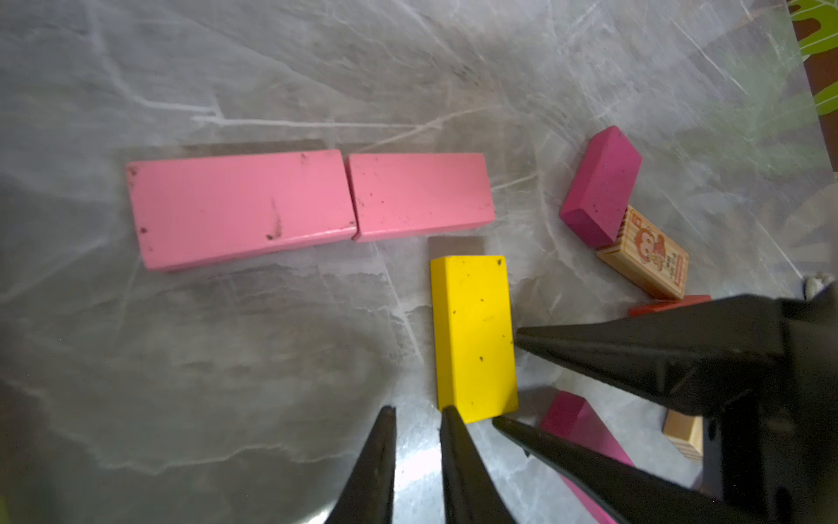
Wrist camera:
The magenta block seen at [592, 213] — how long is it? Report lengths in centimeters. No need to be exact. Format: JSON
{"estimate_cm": 6}
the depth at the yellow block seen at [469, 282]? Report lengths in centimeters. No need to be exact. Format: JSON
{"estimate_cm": 12}
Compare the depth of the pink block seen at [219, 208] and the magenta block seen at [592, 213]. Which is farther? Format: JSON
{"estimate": "magenta block"}
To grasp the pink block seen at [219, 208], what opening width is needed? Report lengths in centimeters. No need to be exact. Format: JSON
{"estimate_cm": 3}
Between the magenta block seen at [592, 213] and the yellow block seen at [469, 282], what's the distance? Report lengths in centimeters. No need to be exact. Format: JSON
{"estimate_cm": 8}
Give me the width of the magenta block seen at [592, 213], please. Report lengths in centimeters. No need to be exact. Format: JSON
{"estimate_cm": 3}
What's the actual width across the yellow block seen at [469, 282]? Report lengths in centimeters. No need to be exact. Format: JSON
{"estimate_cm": 3}
